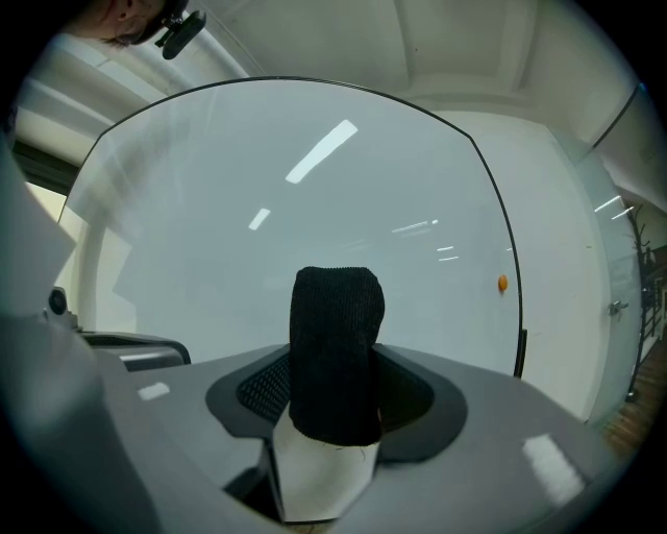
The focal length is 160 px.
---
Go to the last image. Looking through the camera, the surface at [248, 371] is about 58 mm away.
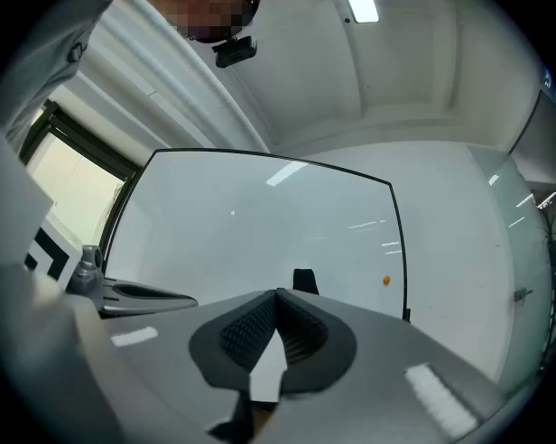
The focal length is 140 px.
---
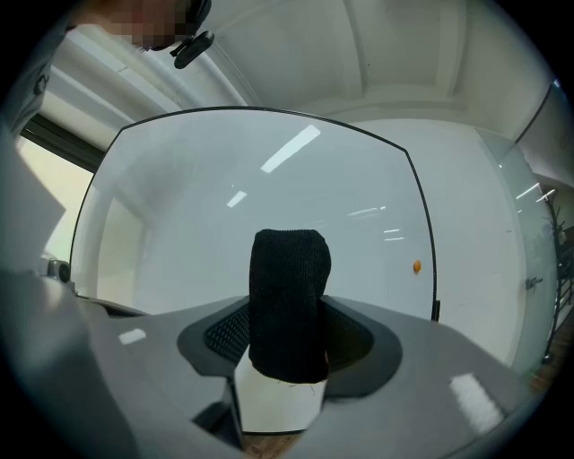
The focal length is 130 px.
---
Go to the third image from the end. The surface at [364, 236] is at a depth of 522 mm.
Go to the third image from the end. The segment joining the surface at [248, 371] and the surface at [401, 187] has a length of 700 mm.
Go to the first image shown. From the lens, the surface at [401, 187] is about 570 mm away.
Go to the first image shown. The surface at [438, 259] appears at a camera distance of 570 mm.
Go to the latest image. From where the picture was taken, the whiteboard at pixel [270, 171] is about 280 mm away.
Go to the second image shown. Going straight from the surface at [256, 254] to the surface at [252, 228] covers 82 mm.
